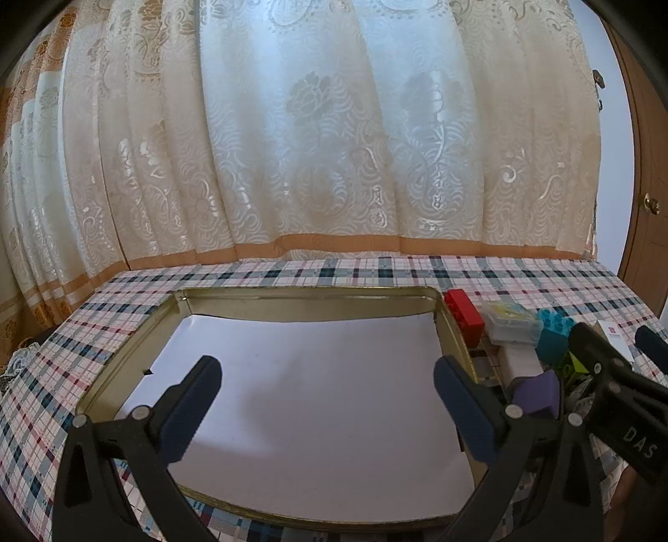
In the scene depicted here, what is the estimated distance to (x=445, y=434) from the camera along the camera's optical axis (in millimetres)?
144

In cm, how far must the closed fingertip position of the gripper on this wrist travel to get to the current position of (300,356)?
10.4

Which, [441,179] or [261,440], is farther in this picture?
[441,179]

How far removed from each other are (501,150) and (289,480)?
482mm

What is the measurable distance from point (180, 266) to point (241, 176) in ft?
0.779

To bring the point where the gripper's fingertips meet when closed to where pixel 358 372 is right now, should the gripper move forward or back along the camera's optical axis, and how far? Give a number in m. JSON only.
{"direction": "forward", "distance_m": 0.075}

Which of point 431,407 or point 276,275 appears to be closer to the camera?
point 431,407

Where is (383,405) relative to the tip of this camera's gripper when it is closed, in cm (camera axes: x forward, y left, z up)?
(4.4, -4.4, -5.7)

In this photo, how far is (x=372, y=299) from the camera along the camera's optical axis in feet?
0.805

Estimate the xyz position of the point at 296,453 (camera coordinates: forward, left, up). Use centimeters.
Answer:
(14.5, 2.0, -11.4)

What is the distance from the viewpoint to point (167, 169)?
360 millimetres

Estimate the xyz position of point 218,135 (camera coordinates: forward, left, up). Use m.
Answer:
(0.312, 0.164, 0.226)

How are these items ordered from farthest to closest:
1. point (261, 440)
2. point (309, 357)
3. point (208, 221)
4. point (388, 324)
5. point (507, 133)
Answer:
point (208, 221) > point (507, 133) > point (388, 324) > point (309, 357) > point (261, 440)

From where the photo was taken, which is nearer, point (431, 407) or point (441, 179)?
point (431, 407)

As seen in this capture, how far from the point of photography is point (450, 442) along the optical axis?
0.452 feet

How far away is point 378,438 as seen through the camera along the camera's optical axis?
0.151 metres

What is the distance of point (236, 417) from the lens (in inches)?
6.72

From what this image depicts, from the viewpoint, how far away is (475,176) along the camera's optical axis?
31.6 centimetres

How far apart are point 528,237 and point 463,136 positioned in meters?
0.224

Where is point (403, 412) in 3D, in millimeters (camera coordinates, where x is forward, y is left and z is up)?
(168, -57, -95)

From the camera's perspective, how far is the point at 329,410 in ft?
0.577

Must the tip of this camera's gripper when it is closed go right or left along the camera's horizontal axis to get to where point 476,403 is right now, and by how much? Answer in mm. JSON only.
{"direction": "right", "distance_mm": 49}

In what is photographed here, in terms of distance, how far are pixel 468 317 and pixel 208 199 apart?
16.25 inches

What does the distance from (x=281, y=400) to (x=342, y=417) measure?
5.1 cm

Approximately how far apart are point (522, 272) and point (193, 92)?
0.610 meters

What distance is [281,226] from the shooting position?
1.398ft

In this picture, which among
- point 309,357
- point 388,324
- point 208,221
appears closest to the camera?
point 309,357
